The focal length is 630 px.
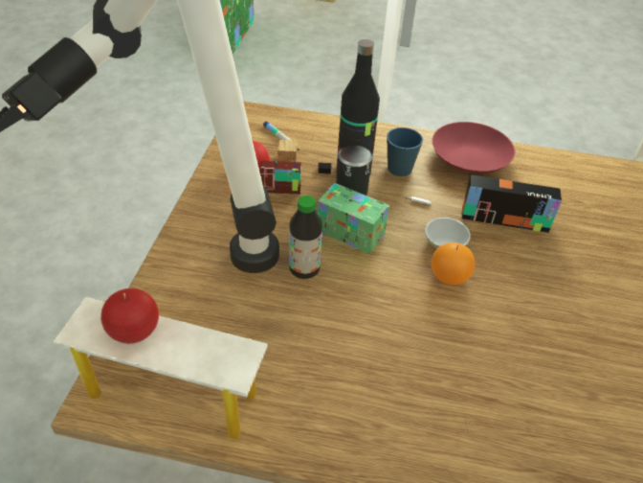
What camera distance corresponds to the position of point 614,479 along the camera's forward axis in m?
0.897

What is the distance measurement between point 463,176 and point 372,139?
23.5cm

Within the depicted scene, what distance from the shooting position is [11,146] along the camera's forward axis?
2435 mm

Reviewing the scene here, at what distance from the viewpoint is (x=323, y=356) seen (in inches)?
40.37

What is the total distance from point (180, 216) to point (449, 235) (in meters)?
0.533

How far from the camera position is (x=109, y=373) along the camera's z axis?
0.987 metres

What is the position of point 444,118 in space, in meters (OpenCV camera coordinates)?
(0.528, -0.528, 2.698)

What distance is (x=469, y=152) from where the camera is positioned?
4.697 ft

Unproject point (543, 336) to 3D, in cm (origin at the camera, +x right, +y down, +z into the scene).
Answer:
(38.0, 16.3, 107.3)

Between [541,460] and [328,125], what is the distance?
884 millimetres

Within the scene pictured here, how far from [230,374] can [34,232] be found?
1533mm

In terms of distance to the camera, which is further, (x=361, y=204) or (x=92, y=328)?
(x=361, y=204)

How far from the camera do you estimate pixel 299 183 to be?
1289mm

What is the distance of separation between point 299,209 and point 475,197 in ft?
1.265

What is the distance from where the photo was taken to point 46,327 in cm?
183.6

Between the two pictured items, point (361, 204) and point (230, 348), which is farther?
point (361, 204)

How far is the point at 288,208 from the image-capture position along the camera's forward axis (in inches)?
50.32

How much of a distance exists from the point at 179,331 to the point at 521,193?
701mm

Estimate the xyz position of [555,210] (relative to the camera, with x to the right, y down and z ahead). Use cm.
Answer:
(45.3, -6.0, 121.6)

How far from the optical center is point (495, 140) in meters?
1.439
